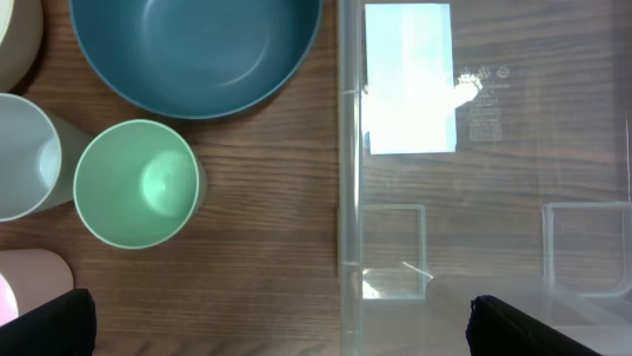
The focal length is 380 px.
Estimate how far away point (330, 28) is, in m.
0.317
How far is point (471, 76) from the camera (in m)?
0.313
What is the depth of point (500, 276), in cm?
31.3
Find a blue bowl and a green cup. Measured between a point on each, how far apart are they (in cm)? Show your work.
Blue bowl: pixel (195, 28), depth: about 31.4 cm
Green cup: pixel (140, 182), depth: about 30.5 cm
Difference in the image plane: about 13.3 cm
Depth difference = 31.4 - 30.5 = 0.9 cm
Distance = sqrt(difference in the image plane^2 + depth difference^2) = sqrt(13.3^2 + 0.9^2) = 13.3 cm
